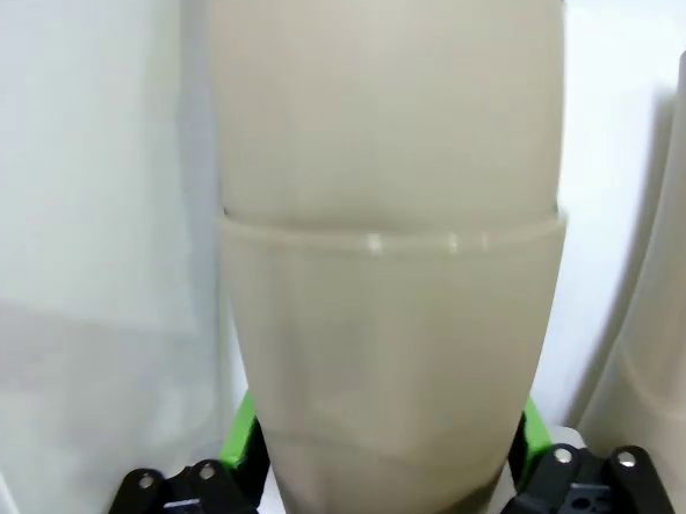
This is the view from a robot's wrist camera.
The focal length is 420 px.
estimated depth of the spot at pixel (413, 330) ... 6.6 cm.
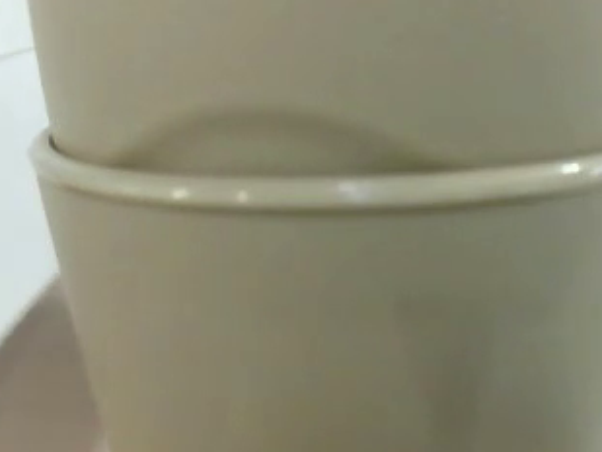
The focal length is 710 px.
estimated depth of the spot at pixel (108, 225) ... 6.5 cm.
